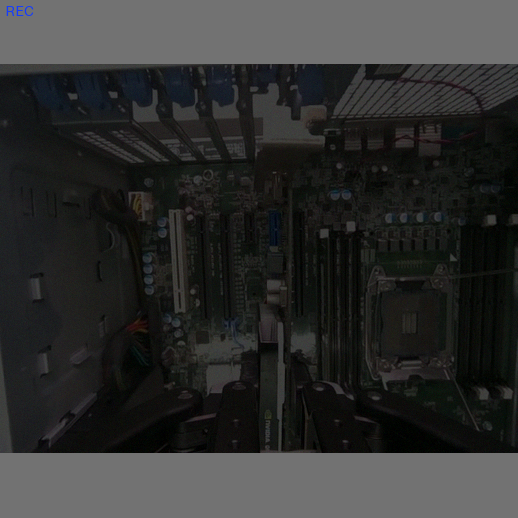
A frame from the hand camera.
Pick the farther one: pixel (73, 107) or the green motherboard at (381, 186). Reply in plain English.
The green motherboard at (381, 186), I'd say.

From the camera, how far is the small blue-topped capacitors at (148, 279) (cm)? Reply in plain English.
Somewhere near 26.9 cm.

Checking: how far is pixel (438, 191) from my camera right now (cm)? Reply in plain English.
Roughly 26.8 cm from the viewpoint.

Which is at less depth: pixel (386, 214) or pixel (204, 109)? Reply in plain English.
Pixel (204, 109) is in front.

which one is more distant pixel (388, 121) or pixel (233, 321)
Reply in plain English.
It would be pixel (233, 321).

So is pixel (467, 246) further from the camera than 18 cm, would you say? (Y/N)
Y

